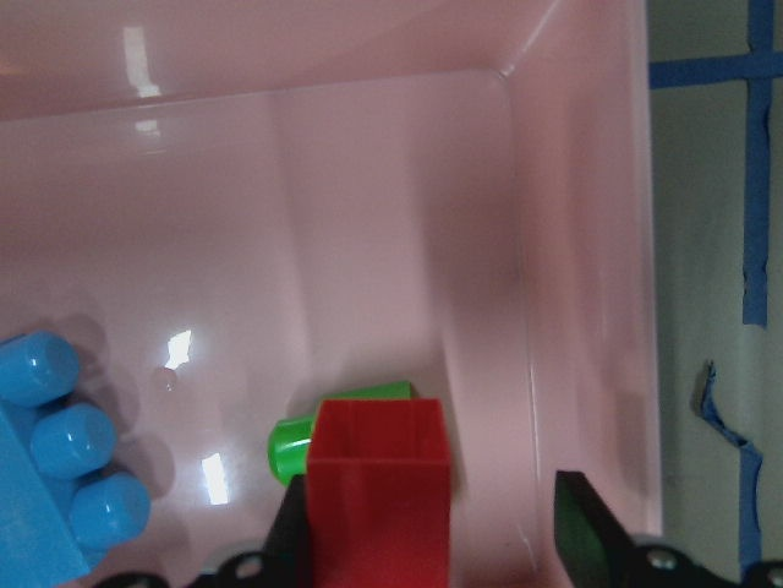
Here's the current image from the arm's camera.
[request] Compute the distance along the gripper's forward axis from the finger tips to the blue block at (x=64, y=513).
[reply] Roughly 5.5 centimeters.
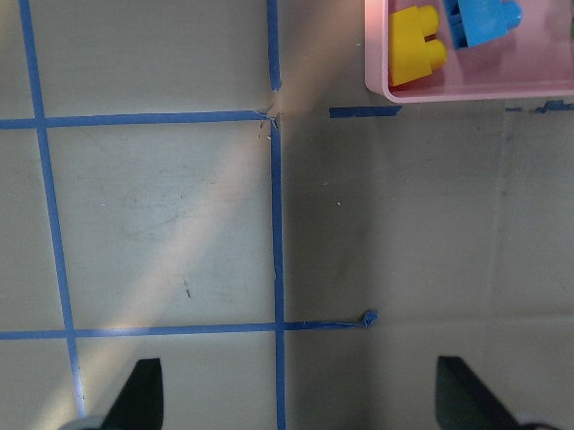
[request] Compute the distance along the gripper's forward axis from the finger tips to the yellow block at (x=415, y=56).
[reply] Roughly 27.4 centimeters.
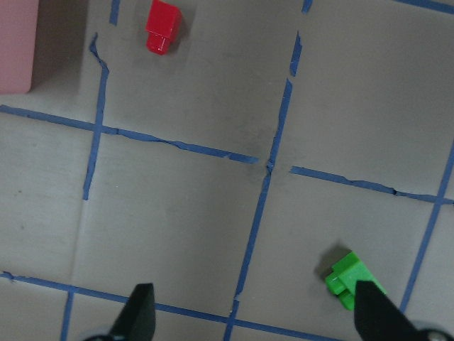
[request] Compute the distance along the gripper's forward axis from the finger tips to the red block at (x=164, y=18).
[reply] Roughly 25.3 centimeters.
